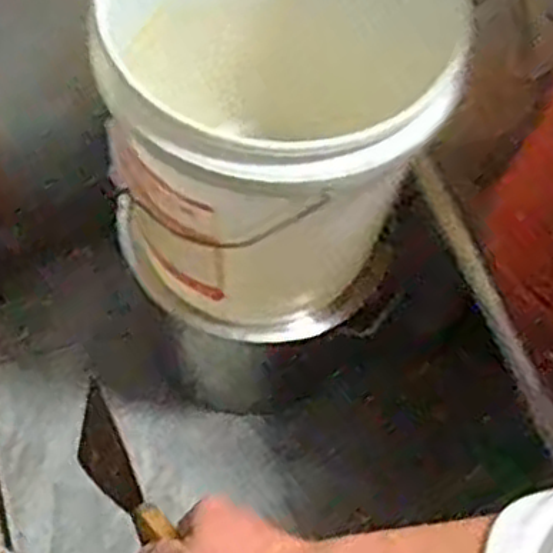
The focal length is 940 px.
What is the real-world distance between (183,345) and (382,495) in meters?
0.303

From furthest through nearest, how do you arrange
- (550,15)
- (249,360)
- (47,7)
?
(249,360)
(47,7)
(550,15)

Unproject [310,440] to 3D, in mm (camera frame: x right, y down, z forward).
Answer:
(42, 203, 1166)

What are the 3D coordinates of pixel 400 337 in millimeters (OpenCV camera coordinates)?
(140, 70, 1079)

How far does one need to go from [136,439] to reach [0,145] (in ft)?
1.344

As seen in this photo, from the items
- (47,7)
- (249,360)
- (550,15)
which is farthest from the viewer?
(249,360)

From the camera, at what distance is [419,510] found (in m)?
1.135

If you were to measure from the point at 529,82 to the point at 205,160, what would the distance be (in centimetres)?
31.4

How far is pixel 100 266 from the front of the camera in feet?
3.844

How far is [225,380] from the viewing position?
1178 millimetres

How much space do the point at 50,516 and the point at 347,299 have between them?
461 millimetres

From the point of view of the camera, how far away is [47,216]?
1.152 metres

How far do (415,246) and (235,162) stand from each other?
36.8cm

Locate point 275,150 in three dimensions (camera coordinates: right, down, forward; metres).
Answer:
(-0.001, -0.094, 0.711)

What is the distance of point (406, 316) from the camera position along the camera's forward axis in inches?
41.99

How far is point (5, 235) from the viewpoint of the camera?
1.148m

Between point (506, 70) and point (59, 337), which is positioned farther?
point (59, 337)

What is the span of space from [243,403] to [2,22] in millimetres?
537

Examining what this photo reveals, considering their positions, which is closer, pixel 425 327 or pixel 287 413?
pixel 425 327

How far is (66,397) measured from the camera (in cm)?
118.0

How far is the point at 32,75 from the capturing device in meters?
1.078

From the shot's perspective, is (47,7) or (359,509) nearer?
(47,7)

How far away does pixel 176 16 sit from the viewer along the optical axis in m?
0.861
